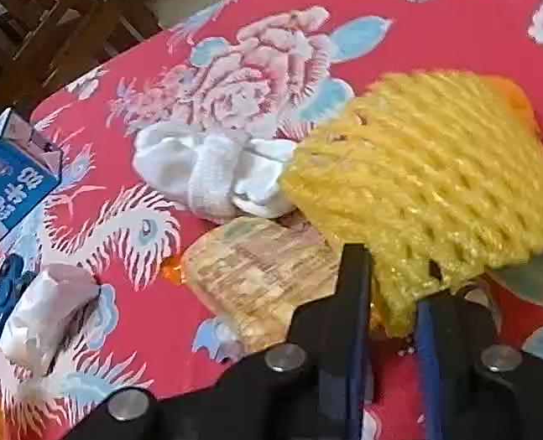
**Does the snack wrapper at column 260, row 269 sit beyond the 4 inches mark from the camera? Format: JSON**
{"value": true}

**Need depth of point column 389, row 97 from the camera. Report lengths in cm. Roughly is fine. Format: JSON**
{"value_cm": 14}

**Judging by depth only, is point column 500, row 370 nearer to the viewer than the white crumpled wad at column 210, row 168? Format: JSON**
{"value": true}

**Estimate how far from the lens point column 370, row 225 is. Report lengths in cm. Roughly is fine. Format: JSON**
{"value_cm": 12}

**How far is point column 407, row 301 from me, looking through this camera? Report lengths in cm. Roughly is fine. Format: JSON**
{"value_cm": 11}

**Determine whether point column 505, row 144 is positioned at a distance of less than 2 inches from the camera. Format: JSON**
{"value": false}

